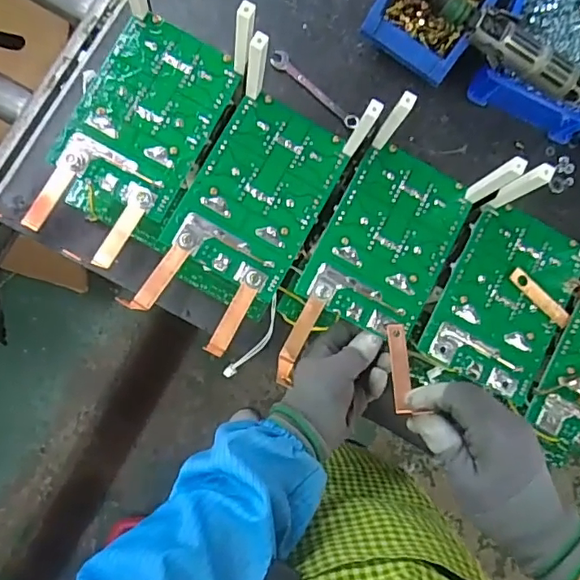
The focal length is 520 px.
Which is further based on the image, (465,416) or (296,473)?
(296,473)

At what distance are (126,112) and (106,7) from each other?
0.807ft

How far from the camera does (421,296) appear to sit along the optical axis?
47.7cm

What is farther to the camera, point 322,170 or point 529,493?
point 322,170

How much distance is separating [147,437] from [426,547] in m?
0.94

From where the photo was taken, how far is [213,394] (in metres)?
1.29

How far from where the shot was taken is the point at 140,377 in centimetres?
126.4

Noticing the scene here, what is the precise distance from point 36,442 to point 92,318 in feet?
1.04

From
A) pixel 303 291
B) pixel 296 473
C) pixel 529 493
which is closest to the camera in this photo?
pixel 529 493

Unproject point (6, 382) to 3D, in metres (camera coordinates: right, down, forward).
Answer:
(-0.669, 0.218, 1.234)

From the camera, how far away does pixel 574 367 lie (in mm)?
486

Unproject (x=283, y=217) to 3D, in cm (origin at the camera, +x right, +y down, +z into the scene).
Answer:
(-0.6, -6.6, 47.1)

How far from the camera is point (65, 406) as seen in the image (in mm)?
1246

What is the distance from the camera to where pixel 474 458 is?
37.3 centimetres

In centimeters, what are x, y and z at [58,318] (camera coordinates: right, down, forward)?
(-54.9, 6.6, 124.1)

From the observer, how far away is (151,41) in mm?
467

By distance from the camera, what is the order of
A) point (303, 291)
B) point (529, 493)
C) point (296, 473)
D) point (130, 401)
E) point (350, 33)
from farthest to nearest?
point (130, 401) > point (350, 33) > point (303, 291) > point (296, 473) > point (529, 493)

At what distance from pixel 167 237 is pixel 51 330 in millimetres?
922

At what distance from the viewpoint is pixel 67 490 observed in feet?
4.01

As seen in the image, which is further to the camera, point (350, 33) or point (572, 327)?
point (350, 33)

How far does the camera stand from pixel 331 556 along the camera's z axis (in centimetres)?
42.0

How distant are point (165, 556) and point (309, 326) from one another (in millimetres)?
218

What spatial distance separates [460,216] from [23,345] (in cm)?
110.8
